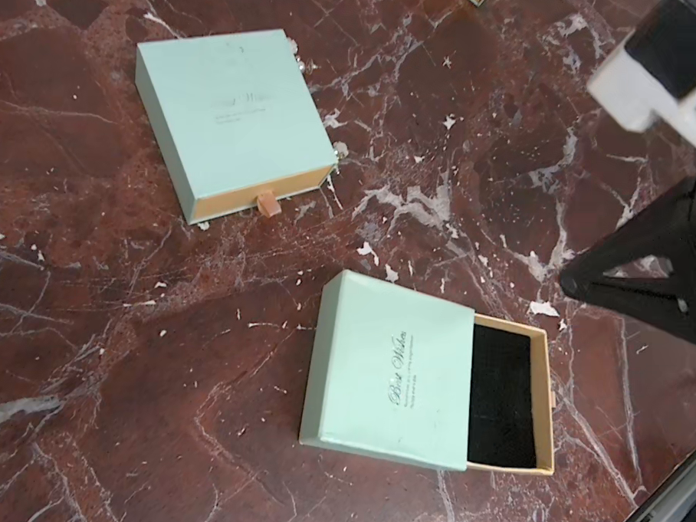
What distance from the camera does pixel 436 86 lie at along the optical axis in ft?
1.403

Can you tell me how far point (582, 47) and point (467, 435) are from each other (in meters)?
0.413

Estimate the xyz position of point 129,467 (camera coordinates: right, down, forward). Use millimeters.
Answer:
(-109, 97, 259)

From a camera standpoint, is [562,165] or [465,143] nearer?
[465,143]

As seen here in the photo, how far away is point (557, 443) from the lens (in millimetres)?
368

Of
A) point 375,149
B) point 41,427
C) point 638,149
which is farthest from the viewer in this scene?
point 638,149

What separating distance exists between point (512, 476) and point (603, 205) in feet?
0.830

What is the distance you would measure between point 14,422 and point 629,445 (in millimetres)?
408

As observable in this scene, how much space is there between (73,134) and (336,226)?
164mm

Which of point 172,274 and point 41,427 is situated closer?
point 41,427

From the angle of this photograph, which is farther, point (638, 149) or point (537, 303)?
point (638, 149)

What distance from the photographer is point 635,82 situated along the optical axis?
8.10 inches

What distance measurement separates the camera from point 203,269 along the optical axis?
0.304m

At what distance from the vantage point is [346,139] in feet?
1.227

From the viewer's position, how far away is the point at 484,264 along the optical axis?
0.391 metres

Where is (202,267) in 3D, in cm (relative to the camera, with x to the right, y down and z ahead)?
(-8.5, 0.4, 30.4)

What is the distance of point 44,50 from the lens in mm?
305

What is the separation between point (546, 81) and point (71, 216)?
42.0cm

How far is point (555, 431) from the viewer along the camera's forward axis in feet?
1.214

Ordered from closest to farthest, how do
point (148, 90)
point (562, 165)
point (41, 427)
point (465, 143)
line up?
point (41, 427) → point (148, 90) → point (465, 143) → point (562, 165)

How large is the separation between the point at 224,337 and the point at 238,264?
0.141 feet

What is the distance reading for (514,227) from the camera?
414 millimetres

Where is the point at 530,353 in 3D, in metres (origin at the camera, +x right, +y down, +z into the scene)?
(0.126, 0.060, 0.355)
